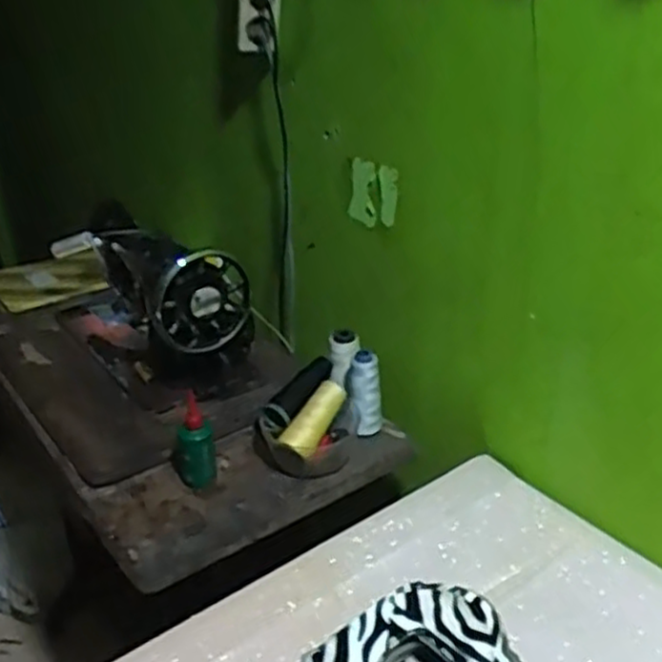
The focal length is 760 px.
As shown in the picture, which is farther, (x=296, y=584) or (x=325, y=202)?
(x=325, y=202)

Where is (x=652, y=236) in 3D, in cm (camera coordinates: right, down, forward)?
(28.4, -8.4, 67.4)

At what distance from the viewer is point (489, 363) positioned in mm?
860

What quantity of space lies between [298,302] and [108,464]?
16.10 inches

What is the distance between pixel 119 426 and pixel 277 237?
0.37 meters

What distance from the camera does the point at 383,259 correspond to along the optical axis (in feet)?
3.61

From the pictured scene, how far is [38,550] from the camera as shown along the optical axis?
1.84 meters

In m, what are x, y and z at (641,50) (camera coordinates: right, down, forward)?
(0.247, -0.224, 0.609)

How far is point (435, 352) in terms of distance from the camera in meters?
0.98

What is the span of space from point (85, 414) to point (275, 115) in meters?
0.49

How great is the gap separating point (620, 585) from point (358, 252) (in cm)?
58.5

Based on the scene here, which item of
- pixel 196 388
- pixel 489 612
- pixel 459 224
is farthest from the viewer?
pixel 196 388

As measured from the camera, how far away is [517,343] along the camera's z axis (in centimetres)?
82.0

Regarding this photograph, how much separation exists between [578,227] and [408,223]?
12.93 inches

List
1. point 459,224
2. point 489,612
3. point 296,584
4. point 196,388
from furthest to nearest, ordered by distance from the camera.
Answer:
1. point 196,388
2. point 459,224
3. point 296,584
4. point 489,612

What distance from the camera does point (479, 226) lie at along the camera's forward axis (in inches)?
34.92

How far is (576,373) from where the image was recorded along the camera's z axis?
30.68 inches

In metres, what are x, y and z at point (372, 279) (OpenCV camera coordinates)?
(0.061, -0.077, 1.129)

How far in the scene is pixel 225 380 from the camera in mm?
1061

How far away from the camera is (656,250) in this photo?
26.54 inches

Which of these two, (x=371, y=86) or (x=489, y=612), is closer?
(x=489, y=612)

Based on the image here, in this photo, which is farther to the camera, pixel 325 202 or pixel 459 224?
pixel 325 202

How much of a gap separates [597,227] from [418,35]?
0.30 m
